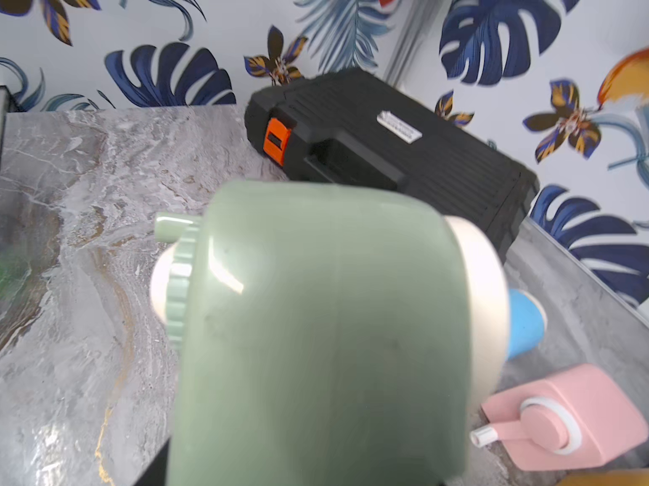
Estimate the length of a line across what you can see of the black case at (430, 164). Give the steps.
Physical size ≈ 39.6 cm
Endpoints: (252, 95), (530, 203)
Size in the image = √((530 - 252)² + (203 - 95)²) = 298 px
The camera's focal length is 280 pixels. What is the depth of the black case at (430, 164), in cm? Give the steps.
Depth = focal length · physical size / size in the image = 280 · 39.6 / 298 = 37.2 cm
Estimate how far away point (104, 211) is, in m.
0.305
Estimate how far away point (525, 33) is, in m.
0.482
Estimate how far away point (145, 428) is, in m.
0.204
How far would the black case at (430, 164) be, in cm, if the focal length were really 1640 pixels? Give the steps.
Depth = focal length · physical size / size in the image = 1640 · 39.6 / 298 = 217.9 cm
